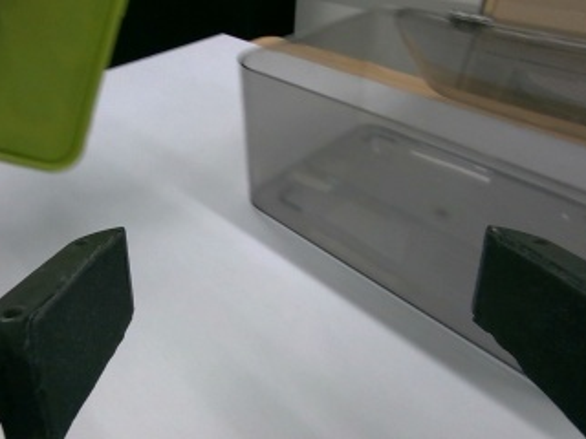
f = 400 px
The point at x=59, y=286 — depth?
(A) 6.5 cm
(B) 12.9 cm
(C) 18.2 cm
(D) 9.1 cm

A

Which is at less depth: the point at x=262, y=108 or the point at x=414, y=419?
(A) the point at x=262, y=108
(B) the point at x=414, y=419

B

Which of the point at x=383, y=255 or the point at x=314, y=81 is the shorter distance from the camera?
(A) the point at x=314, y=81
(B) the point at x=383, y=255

B

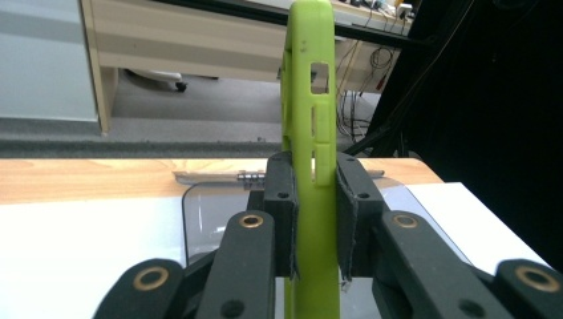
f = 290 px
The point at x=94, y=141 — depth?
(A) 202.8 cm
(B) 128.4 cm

B

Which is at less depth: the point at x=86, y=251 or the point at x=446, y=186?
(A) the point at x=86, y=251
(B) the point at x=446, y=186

A

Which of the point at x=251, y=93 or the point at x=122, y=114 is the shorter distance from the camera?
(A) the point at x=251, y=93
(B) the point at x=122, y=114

B

